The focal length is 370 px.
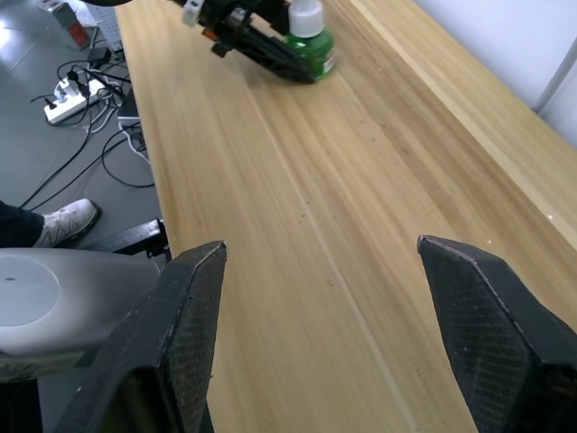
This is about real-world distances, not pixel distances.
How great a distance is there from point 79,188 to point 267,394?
1234 millimetres

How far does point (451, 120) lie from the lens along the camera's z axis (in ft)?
1.019

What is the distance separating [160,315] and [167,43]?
1.418 ft

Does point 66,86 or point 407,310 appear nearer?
point 407,310

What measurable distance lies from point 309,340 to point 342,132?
7.06 inches

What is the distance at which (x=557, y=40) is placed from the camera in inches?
10.21

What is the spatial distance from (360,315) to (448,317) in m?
0.159

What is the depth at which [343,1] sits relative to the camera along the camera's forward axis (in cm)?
41.6

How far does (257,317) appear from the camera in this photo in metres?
0.247

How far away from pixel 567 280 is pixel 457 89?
183 millimetres

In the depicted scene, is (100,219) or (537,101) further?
(100,219)

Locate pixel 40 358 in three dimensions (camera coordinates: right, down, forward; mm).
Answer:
(-209, 119, 313)

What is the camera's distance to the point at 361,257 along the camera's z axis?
0.859 ft

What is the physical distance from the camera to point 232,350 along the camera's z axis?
237mm

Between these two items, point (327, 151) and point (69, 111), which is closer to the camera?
point (327, 151)

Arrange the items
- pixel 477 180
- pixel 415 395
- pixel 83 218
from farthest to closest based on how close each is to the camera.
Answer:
pixel 83 218 → pixel 477 180 → pixel 415 395

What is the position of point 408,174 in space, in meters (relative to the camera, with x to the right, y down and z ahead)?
(0.095, -0.033, 0.292)

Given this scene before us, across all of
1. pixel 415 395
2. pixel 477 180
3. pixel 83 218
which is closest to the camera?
pixel 415 395

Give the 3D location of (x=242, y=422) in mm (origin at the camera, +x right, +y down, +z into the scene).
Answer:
(-27, 119, 215)

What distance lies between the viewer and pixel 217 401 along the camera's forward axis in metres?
0.223

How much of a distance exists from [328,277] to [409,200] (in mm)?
88

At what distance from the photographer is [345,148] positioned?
314 mm

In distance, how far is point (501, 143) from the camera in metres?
0.292
